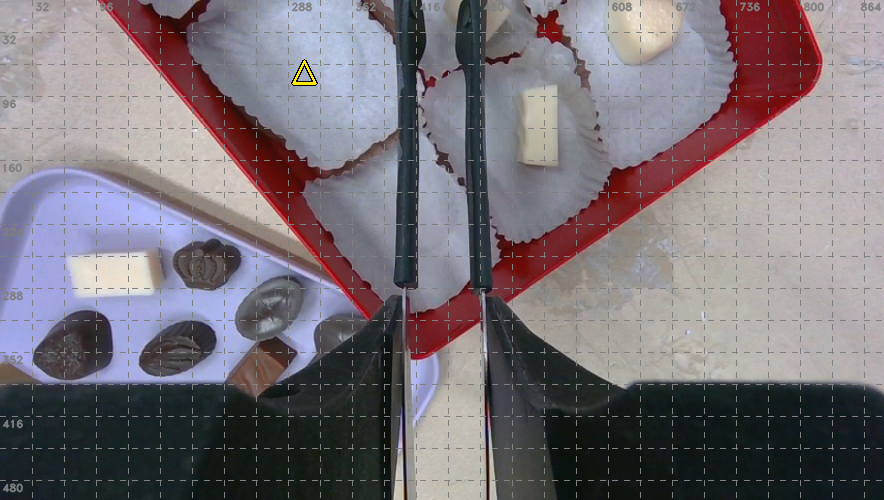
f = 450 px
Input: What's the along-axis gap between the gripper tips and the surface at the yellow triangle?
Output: 11.3 centimetres
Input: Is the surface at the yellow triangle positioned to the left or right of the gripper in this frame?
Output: left
